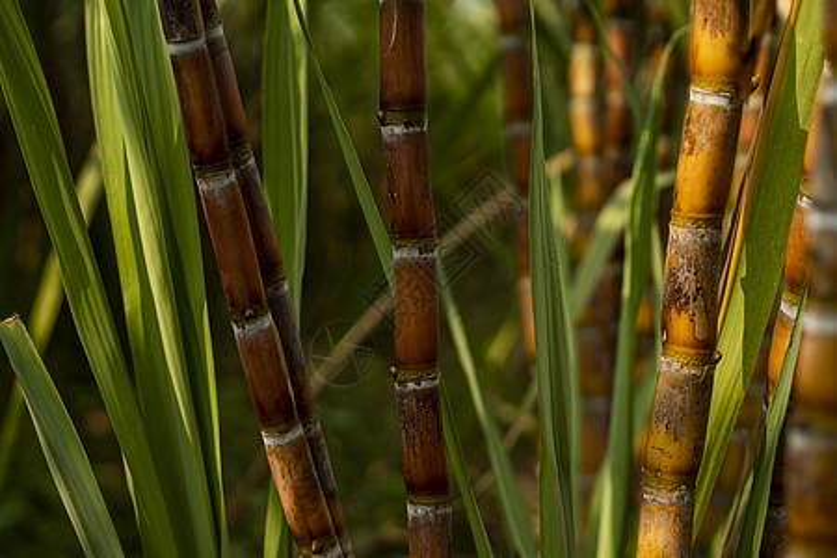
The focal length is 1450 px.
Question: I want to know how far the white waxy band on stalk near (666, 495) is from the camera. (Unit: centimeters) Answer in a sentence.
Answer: The camera is separated from the white waxy band on stalk near (666, 495) by 102.8 centimetres.

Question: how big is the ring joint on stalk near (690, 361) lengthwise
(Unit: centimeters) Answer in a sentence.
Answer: At full length, the ring joint on stalk near (690, 361) measures close to 3.9 centimetres.

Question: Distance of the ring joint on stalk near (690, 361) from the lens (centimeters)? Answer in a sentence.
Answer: The camera sees the ring joint on stalk near (690, 361) at a depth of 98.9 centimetres.

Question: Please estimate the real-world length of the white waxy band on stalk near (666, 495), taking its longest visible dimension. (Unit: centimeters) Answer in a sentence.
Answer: End to end, the white waxy band on stalk near (666, 495) spans about 3.6 centimetres.

